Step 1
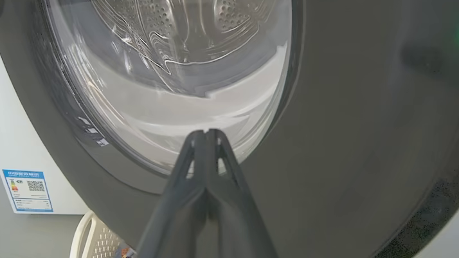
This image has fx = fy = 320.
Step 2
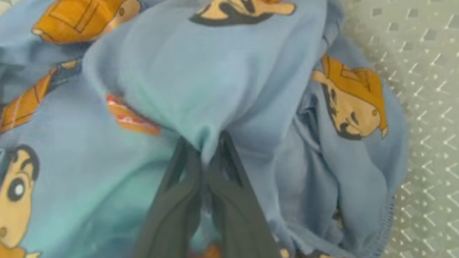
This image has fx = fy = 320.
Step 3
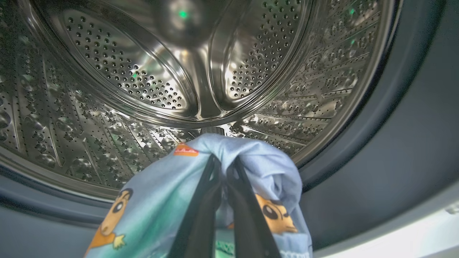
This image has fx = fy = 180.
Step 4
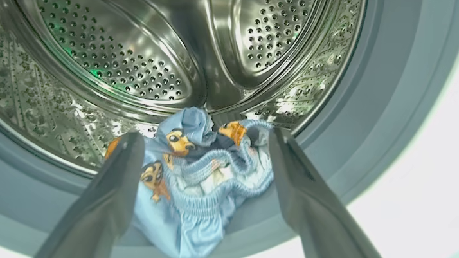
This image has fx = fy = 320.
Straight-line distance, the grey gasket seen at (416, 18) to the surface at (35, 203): 25.3cm.
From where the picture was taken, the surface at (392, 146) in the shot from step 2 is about 15.3cm away.
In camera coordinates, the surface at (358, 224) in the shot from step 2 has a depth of 15.0cm.
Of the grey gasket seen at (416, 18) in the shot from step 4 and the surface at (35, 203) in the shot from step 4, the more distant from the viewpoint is the surface at (35, 203) in the shot from step 4.
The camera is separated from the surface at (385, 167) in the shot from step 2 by 15.6cm.
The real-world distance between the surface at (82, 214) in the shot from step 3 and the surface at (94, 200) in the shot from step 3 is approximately 2.0cm.
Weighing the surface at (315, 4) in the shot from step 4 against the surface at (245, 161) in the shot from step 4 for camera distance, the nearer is the surface at (245, 161) in the shot from step 4.
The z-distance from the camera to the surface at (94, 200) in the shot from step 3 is 19.9cm.
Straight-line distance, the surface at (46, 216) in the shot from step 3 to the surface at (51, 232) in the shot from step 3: 1.8cm.
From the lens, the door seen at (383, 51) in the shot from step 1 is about 12.8cm away.
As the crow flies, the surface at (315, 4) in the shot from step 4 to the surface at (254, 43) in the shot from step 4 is 10.8cm.
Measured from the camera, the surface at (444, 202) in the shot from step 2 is 14.9cm away.
